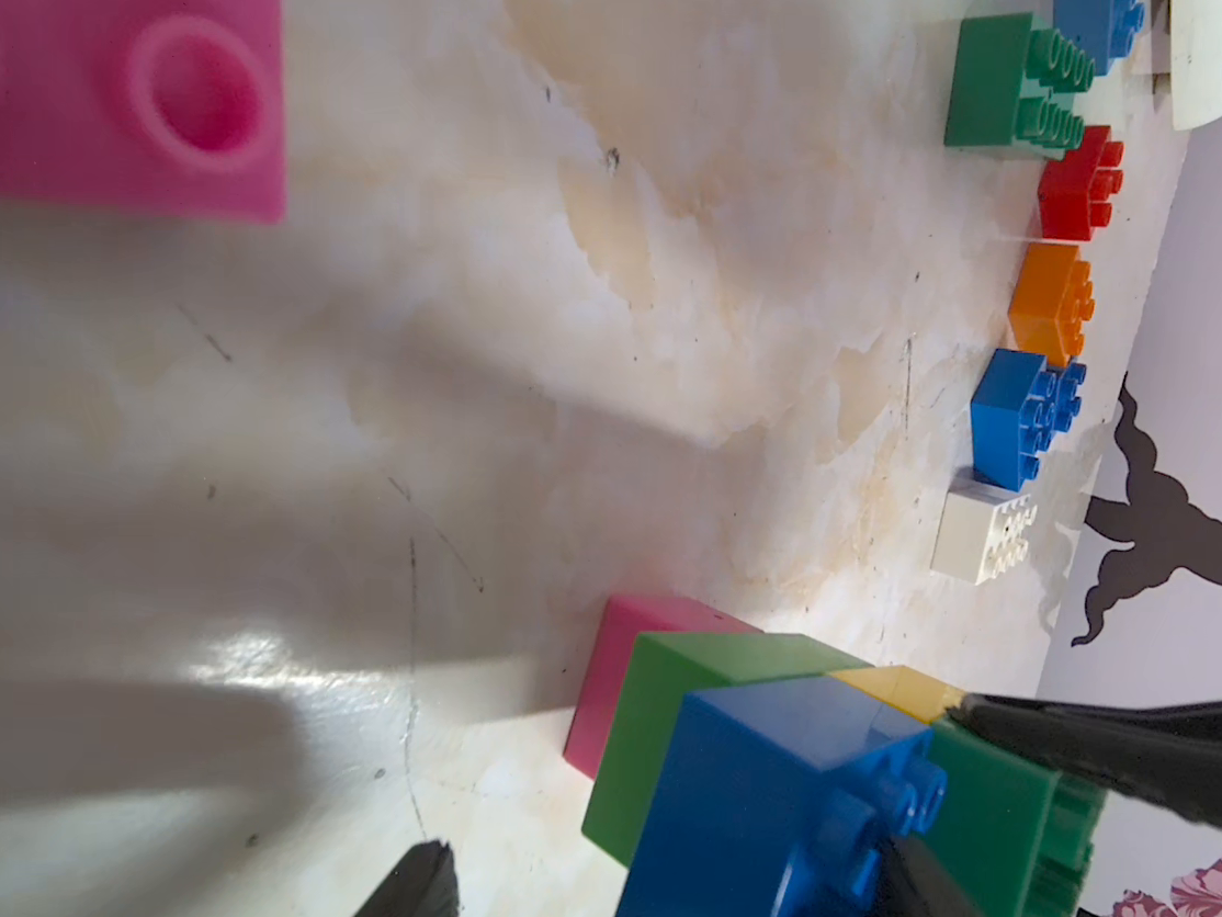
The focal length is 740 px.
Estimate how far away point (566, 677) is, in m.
0.132
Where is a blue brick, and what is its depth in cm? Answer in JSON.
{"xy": [794, 774], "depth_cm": 8.5}
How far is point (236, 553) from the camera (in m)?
0.082
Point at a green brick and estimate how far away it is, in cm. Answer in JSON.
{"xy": [678, 665], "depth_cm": 11.4}
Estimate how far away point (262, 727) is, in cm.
8.9
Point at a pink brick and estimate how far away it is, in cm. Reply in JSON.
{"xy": [634, 604], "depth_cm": 13.7}
